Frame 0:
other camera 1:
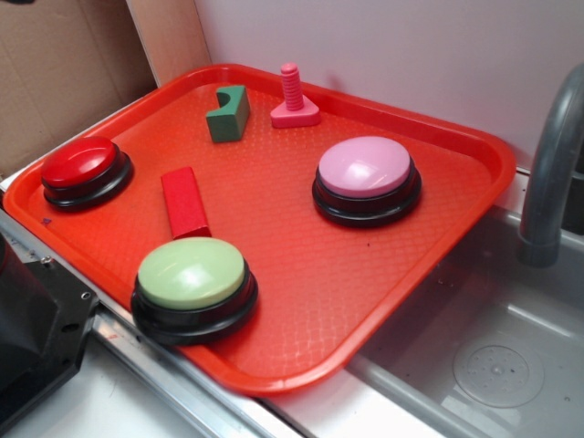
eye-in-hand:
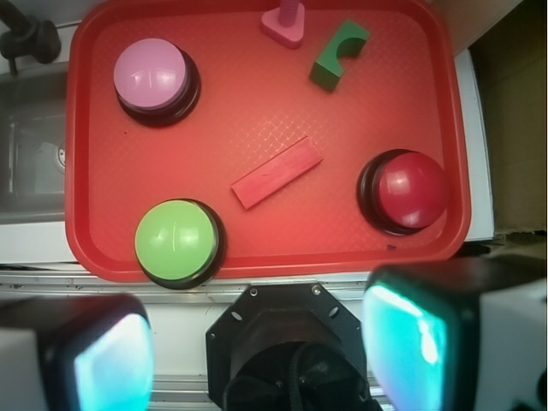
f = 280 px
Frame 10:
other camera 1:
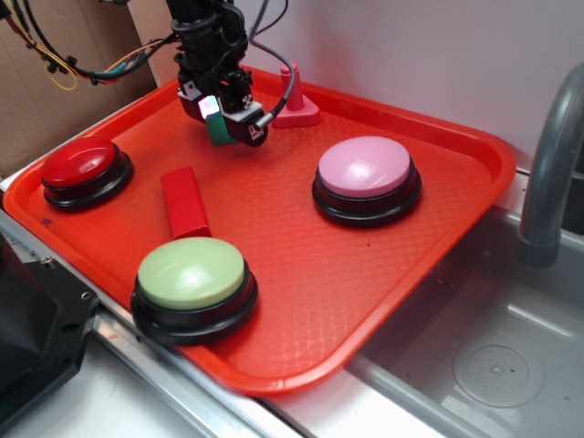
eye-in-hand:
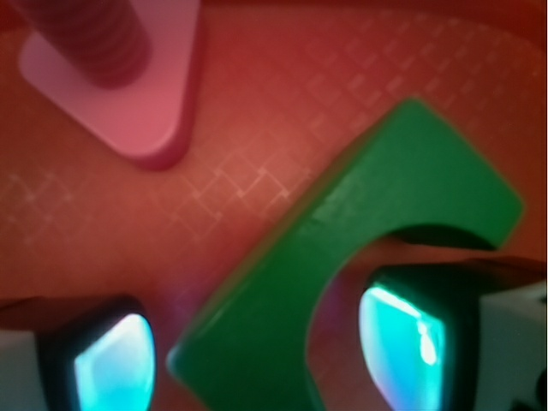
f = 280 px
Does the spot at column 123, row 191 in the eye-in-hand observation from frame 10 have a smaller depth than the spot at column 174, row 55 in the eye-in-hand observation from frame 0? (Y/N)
Y
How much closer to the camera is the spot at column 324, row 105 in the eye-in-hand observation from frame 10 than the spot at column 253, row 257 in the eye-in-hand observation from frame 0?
8.7 inches
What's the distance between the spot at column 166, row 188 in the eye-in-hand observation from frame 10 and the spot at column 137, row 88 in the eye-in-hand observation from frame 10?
1.1 inches
